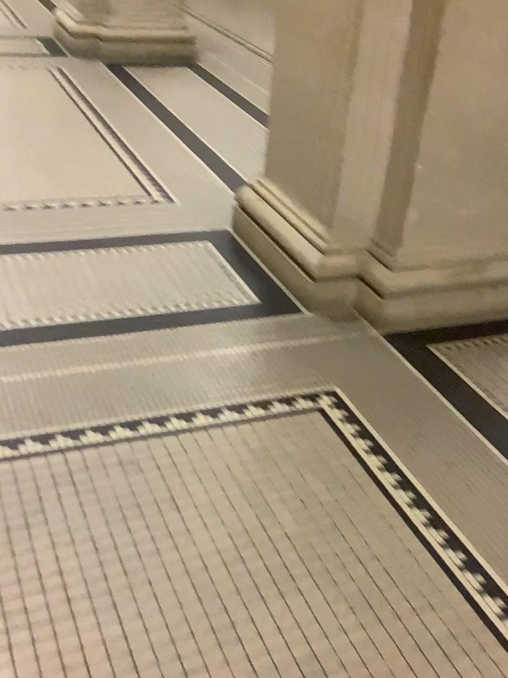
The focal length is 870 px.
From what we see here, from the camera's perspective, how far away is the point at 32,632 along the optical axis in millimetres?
1758

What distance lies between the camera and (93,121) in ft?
16.5

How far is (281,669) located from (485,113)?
1.97 meters

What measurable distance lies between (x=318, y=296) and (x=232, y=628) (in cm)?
160

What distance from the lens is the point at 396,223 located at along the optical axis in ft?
10.0

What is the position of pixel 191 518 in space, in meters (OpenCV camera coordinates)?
(-0.15, 0.44, 2.11)

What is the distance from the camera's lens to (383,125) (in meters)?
2.96

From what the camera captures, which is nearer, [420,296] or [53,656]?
[53,656]

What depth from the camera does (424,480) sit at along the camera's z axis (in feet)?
7.62

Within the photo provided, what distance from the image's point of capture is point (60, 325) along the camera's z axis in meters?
2.93

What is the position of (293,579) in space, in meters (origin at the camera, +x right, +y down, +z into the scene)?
(0.09, 0.55, 1.95)

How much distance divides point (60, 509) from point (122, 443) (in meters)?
0.31

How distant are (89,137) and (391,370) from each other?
2614mm

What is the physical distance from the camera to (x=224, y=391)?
2.62 meters

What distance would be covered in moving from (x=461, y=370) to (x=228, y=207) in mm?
1525

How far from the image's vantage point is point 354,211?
3079mm

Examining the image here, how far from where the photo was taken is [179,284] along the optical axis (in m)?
3.26

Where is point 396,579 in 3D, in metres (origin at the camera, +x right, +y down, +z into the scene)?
(0.33, 0.55, 1.97)

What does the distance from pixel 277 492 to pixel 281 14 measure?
1.93m
